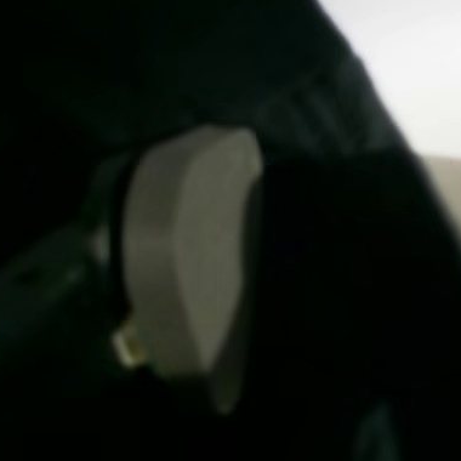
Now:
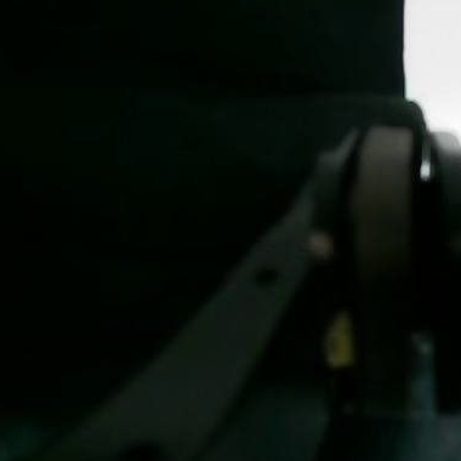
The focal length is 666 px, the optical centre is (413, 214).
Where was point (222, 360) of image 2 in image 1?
on the gripper
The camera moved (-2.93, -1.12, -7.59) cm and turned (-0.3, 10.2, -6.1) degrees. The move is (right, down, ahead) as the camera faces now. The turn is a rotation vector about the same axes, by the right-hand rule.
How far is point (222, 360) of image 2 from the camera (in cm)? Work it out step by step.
Same point in image 1: it moves with the camera, so can't triangulate
Depth ≈ 6.8 cm
